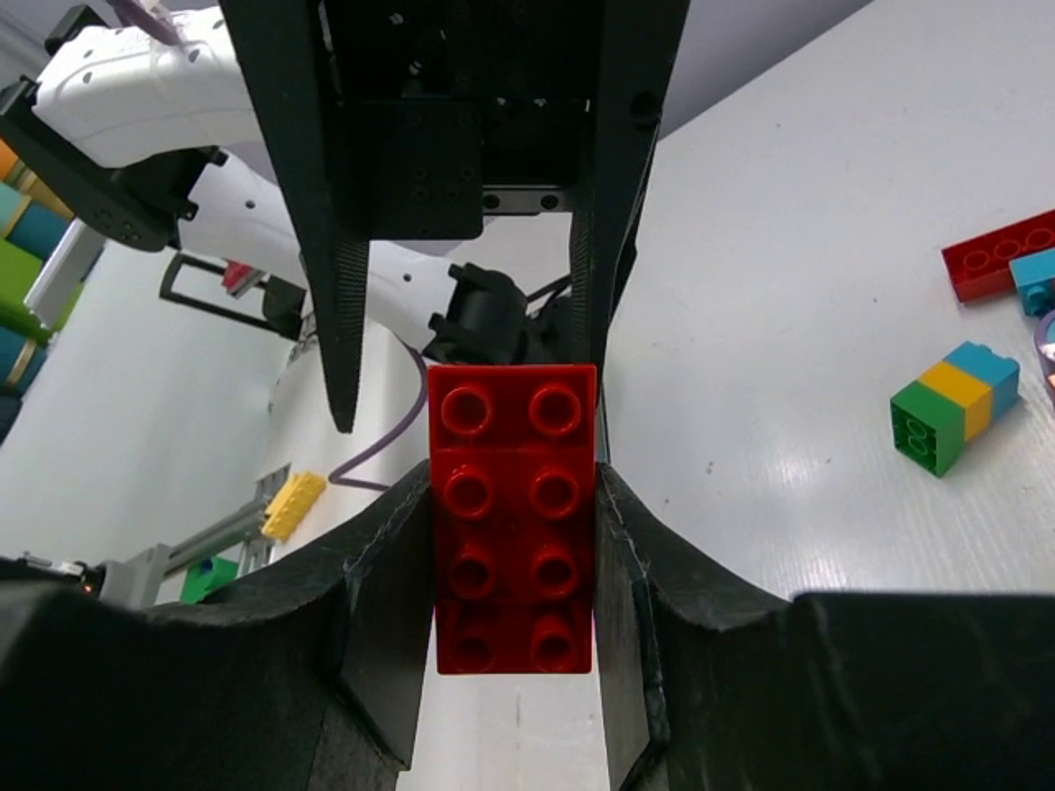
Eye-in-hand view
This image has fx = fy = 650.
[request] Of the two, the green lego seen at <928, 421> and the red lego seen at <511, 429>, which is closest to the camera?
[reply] red lego
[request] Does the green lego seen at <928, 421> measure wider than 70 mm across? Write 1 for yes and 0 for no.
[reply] 0
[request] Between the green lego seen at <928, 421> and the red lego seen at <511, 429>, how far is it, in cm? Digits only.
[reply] 30.2
